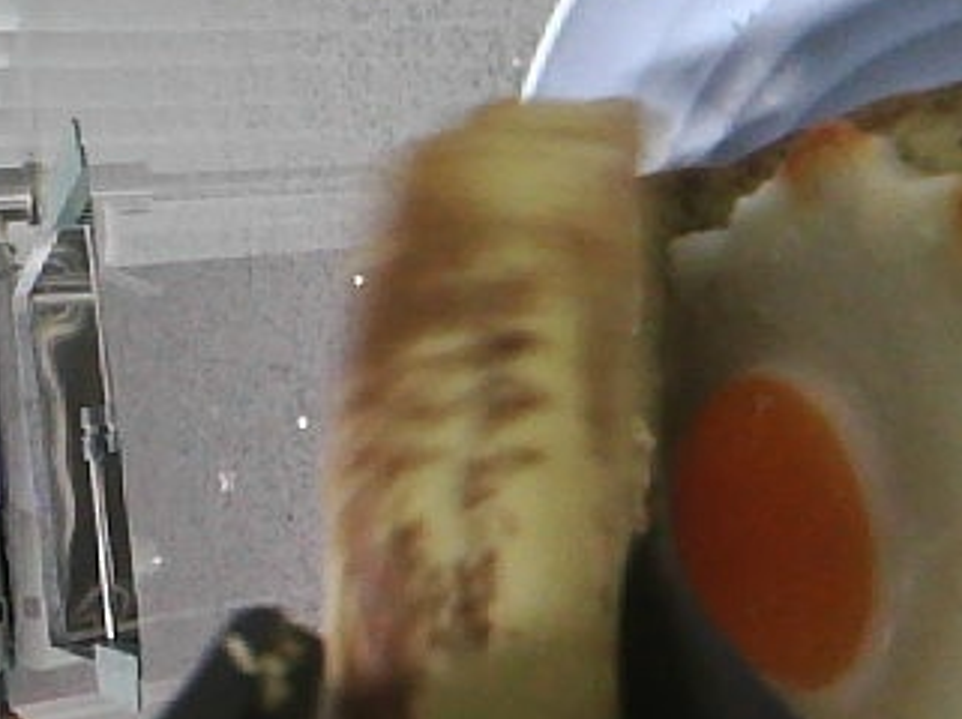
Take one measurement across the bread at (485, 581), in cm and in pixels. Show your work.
True size ≈ 2.2 cm
Edges: (331, 579), (625, 583)
Size in the image = sqrt((625 - 331)^2 + (583 - 579)^2) = 294 px
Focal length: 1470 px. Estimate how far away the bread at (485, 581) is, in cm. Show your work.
Distance from the camera = focal length * true size / size in the image = 1470 * 2.2 / 294 = 11.0 cm
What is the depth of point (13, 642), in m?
1.809
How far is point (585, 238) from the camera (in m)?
0.115
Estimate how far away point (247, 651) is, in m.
0.103
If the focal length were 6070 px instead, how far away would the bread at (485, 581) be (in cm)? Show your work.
Distance from the camera = focal length * true size / size in the image = 6070 * 2.2 / 294 = 45.4 cm
